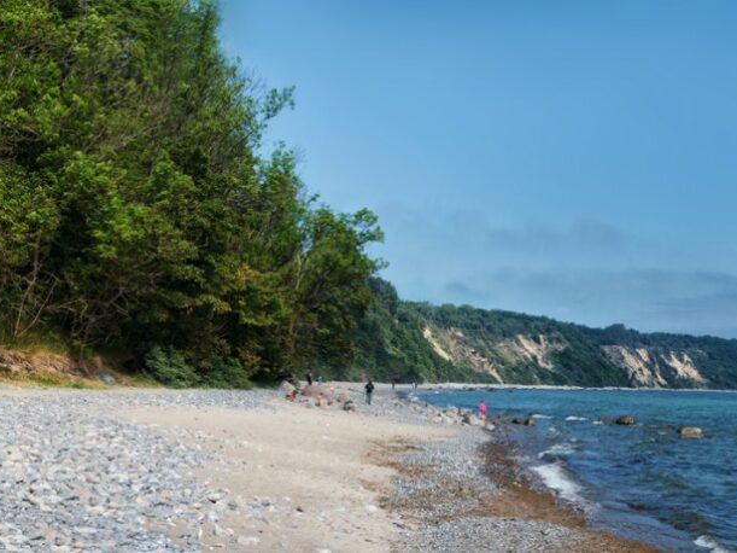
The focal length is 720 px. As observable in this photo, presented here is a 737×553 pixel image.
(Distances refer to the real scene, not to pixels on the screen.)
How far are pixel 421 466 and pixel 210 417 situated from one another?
7.95 metres

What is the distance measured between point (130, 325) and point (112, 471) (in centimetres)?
3389

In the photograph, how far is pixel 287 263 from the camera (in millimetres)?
62814

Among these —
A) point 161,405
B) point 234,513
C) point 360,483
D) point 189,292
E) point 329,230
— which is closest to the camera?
point 234,513

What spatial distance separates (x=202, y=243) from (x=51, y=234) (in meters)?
13.3

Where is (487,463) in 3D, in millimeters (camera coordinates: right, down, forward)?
(4460, 6941, 26409)

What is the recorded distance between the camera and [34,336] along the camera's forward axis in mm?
37144

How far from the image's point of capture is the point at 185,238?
4450 centimetres

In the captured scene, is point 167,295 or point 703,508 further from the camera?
point 167,295

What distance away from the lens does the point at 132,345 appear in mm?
46437

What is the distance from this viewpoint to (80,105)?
33.5 m

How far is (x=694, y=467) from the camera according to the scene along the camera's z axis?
28537 millimetres

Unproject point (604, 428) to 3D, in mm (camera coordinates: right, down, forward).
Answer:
(16953, 10862, 50178)

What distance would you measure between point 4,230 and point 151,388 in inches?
584

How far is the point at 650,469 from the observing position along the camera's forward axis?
27547mm

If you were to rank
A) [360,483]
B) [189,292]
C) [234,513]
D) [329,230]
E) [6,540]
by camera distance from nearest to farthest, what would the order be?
[6,540]
[234,513]
[360,483]
[189,292]
[329,230]

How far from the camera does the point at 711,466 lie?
95.6 feet

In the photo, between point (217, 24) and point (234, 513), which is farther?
point (217, 24)

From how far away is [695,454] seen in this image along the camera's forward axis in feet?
111

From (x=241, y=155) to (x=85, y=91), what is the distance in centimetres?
1686

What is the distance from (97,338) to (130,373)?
10.4 ft

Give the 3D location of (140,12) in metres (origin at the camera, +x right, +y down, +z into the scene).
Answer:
(-14.14, -16.46, 46.11)

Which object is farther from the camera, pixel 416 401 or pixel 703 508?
pixel 416 401
